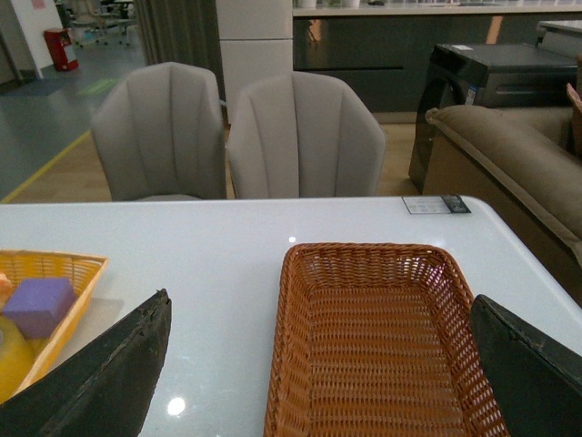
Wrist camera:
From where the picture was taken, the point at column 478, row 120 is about 1.37 metres away.
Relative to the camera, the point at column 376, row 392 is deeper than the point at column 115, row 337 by 0.36 metres.
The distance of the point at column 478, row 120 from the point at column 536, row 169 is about 0.37 metres.
